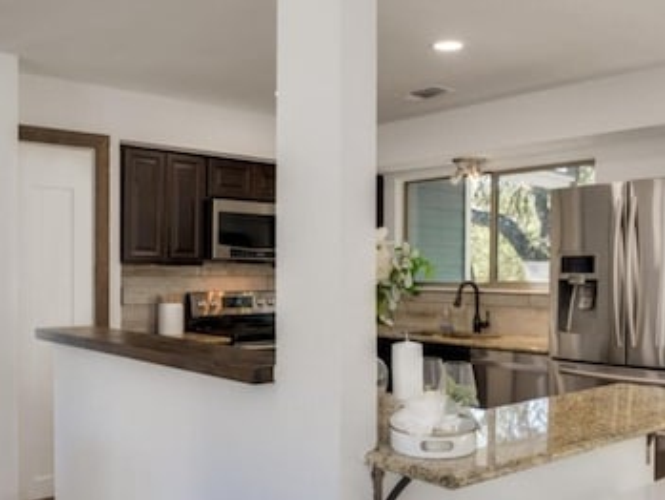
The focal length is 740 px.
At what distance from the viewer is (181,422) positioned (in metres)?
2.25

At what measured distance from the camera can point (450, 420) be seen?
169 centimetres

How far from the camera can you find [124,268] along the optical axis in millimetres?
4735

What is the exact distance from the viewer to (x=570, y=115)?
4.37 meters

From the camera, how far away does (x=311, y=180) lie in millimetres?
1767

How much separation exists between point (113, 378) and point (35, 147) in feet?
7.01

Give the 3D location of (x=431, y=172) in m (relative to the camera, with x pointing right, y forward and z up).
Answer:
(0.78, 5.83, 0.60)

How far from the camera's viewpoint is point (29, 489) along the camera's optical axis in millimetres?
4161

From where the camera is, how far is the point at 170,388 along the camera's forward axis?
229cm

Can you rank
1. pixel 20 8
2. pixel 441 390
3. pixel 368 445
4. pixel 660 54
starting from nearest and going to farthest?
1. pixel 368 445
2. pixel 441 390
3. pixel 20 8
4. pixel 660 54

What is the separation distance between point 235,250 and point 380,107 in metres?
1.39

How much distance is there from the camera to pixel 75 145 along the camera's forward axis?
14.4ft

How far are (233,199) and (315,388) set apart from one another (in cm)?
357

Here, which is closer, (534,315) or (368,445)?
(368,445)

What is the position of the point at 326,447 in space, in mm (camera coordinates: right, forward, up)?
(-13, 1699, -456)

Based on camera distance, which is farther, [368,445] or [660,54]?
[660,54]

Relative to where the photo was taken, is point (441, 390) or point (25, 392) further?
point (25, 392)

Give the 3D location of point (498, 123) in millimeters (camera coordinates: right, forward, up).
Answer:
(1060, 4754, 808)

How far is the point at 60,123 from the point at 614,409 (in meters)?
3.45

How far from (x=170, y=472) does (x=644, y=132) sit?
3270mm

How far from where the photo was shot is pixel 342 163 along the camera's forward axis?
170 cm

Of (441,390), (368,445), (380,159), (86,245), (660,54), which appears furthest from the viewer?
(380,159)

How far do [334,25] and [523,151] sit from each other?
3.39 metres
